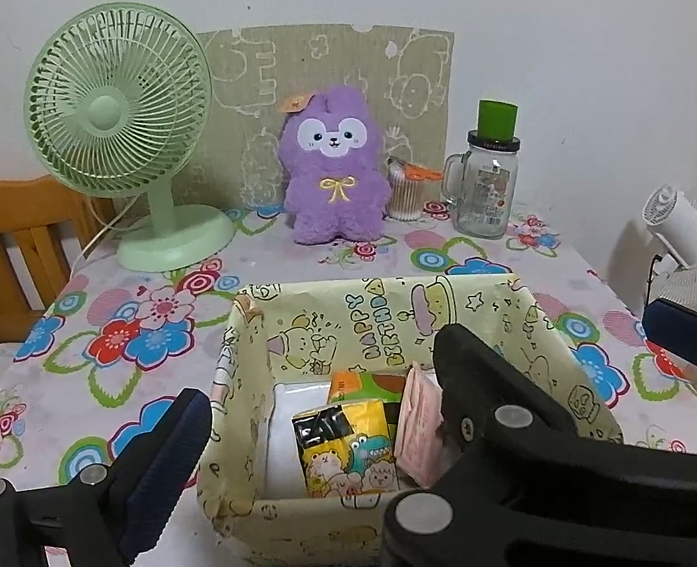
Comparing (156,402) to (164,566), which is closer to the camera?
(164,566)

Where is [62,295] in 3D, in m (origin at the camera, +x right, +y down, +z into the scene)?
(-0.367, 0.015, 0.408)

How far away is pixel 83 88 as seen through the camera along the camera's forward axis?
0.937 ft

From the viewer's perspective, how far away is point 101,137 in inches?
12.37

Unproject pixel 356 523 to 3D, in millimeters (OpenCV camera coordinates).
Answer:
(3, 90, 129)

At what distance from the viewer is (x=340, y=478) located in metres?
0.192

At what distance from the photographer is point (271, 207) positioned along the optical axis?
608 mm

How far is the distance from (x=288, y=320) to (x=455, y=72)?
0.484 m

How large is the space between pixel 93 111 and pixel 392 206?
1.356 feet

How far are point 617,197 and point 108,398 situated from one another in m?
0.901

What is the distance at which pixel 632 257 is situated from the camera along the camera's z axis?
753 mm

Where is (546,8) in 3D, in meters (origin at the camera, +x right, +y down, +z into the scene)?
(0.319, -0.448, 0.465)

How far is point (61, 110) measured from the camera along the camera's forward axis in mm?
293

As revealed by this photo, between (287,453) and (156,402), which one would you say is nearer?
(287,453)

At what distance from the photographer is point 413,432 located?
0.728ft

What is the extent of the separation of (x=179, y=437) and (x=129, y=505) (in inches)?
1.08

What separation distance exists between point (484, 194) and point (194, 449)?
482 mm

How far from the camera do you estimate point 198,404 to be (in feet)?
0.342

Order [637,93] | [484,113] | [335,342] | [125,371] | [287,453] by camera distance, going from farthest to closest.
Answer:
[637,93] > [484,113] > [125,371] > [335,342] > [287,453]

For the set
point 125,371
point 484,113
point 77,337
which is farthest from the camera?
point 484,113

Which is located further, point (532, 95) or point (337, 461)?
point (532, 95)

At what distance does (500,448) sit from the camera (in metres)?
0.060

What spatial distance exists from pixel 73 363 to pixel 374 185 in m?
0.410
